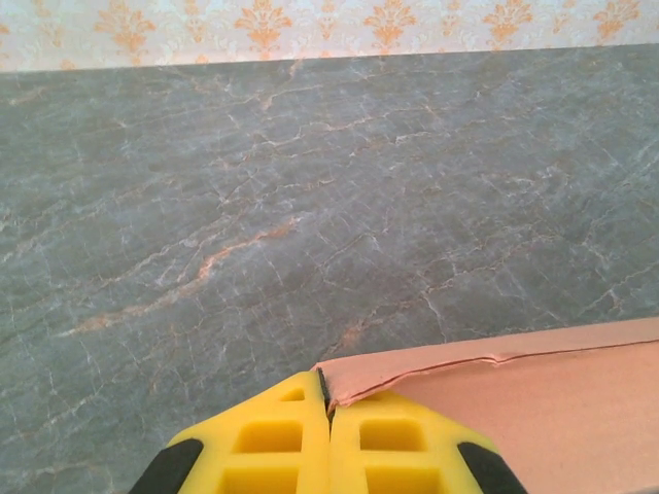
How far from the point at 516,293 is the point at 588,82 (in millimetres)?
331

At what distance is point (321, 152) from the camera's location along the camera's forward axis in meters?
0.370

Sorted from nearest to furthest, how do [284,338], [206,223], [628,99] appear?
[284,338] → [206,223] → [628,99]

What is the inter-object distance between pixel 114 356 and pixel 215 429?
0.714 feet

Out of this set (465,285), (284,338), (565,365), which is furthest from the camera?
(465,285)

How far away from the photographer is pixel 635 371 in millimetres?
142

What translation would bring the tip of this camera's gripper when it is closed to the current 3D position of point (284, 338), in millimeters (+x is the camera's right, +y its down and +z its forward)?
(-27, 24, 169)

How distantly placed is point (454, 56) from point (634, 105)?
0.204 metres

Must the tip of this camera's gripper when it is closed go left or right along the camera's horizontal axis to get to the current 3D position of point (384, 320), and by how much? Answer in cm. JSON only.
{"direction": "right", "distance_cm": 3.9}

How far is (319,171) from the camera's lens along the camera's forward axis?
35.6 cm

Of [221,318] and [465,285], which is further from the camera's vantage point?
[465,285]

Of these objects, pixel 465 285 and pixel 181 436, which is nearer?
pixel 181 436

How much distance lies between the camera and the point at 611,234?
32.9cm

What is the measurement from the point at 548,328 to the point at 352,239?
0.150 m

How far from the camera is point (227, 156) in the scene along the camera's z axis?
1.184 ft

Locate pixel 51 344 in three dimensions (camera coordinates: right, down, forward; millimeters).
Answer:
(-171, 61, 252)

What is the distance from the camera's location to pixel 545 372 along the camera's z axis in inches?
5.15

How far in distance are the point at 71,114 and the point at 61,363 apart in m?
0.258

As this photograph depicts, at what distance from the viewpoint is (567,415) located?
0.135m

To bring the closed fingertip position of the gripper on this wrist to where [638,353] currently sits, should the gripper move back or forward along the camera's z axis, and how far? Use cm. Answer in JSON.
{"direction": "forward", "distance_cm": 4.9}

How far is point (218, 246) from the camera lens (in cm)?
30.3

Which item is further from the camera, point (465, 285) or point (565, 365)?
point (465, 285)

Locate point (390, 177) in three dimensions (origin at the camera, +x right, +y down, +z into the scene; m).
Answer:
(0.058, -0.062, 0.355)

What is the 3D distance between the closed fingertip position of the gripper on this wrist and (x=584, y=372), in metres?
0.097

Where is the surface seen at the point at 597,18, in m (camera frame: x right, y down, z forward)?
(0.335, -0.282, 0.492)

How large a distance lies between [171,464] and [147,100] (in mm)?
422

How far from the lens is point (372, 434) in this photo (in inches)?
2.80
